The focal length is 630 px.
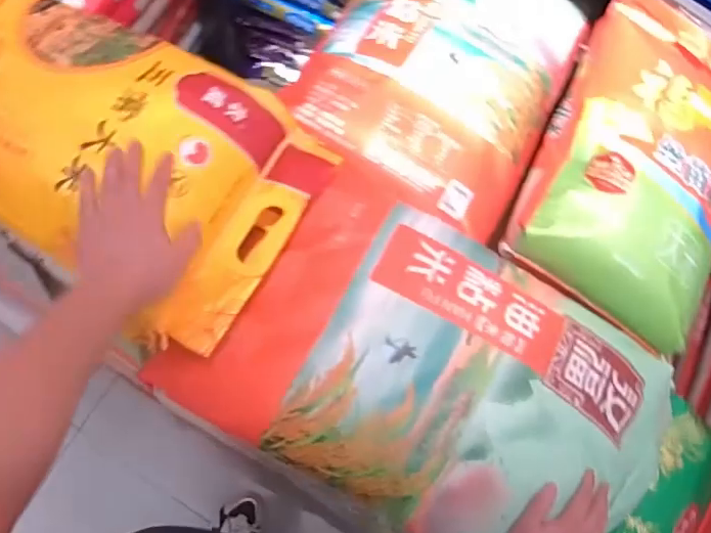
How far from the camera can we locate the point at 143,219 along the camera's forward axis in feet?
1.939

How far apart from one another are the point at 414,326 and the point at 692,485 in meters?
0.661

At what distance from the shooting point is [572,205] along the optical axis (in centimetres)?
76.3

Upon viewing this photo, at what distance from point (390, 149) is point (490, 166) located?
0.150 meters

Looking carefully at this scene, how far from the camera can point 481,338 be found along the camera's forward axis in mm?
683

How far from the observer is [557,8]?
1.050 meters

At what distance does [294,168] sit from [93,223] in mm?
245

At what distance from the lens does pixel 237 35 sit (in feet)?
5.817

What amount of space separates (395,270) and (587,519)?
0.354 m

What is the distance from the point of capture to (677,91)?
0.815 meters

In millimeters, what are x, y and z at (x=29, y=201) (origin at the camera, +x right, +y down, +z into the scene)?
(-330, -73, 584)

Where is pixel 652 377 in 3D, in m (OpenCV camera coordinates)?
(0.402, 0.131, 0.762)

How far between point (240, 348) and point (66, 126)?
0.311 meters

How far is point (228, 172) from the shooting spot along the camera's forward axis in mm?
656

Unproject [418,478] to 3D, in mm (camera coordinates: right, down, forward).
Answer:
(75, 222, 651)

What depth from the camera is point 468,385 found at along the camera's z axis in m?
0.665

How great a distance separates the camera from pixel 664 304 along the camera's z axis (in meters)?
0.757

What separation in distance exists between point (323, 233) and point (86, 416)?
3.875 feet
